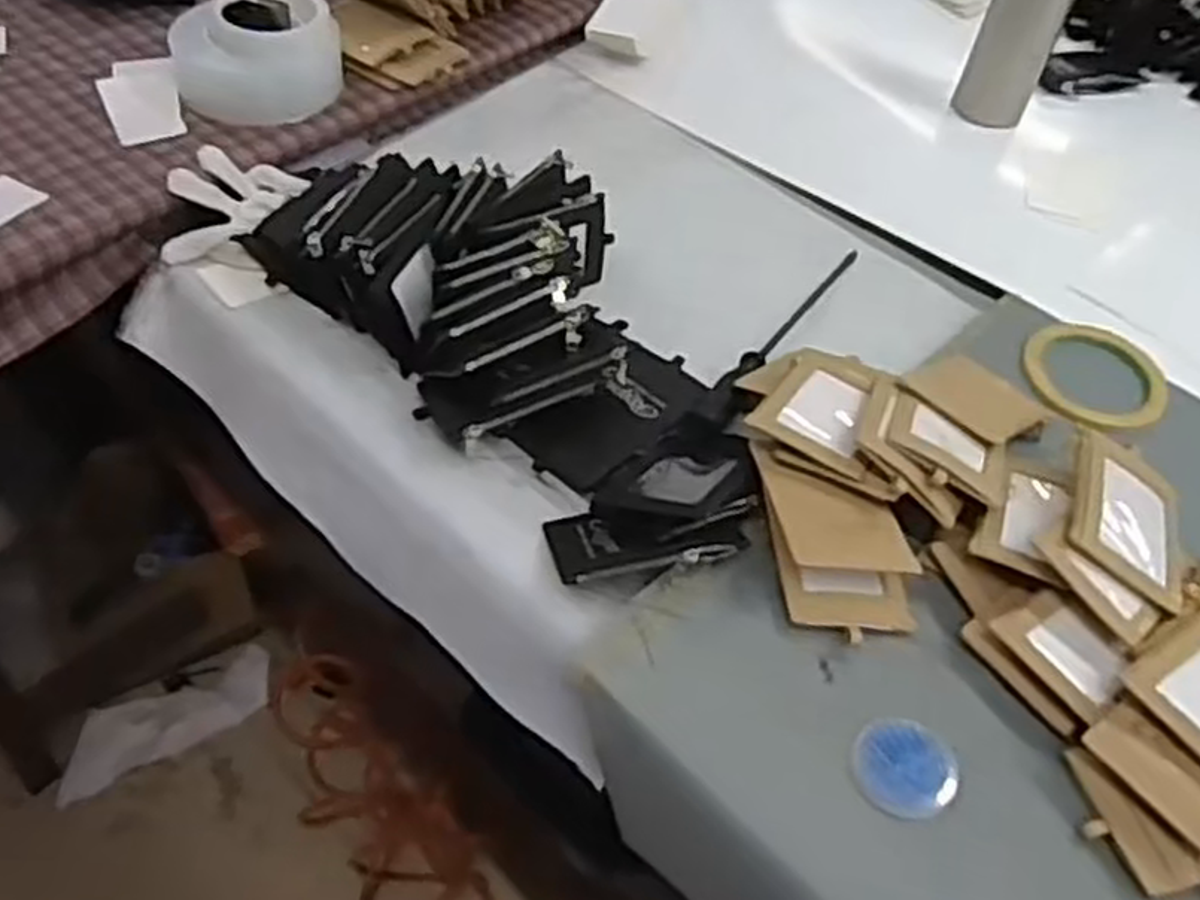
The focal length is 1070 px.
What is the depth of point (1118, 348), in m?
0.758
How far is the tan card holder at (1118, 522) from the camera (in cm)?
62.8
